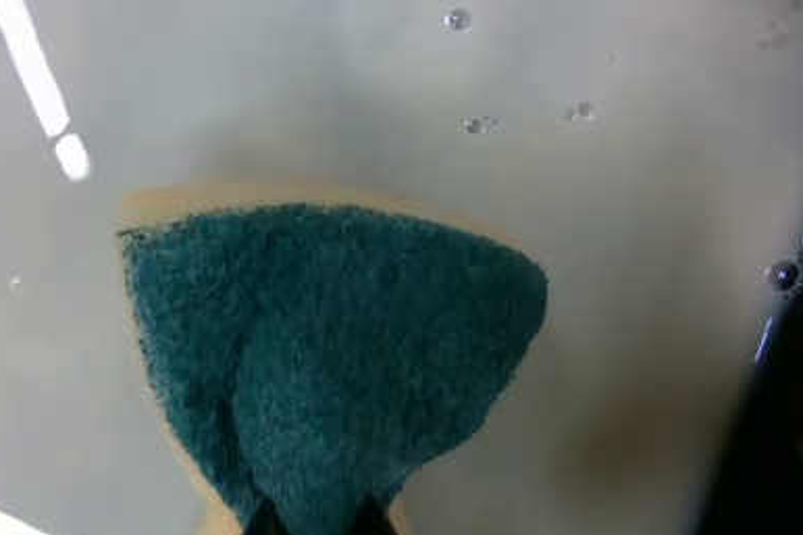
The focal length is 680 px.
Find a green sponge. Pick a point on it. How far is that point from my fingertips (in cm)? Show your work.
Where the fingertips would meet: at (316, 532), depth ≈ 9.5 cm
Green sponge: at (338, 319), depth ≈ 9.8 cm
Ahead = object depth - fingertip depth = 9.8 - 9.5 = 0.3 cm
Right of the fingertips ≈ 0.3 cm
Down from the fingertips ≈ -3.0 cm
Straight-line distance = √(ahead² + right² + down²) = √(0.3² + 0.3² + (-3.0)²) = 3.0 cm
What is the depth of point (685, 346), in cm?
12.5
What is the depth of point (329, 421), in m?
0.097
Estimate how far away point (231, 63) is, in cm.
11.5
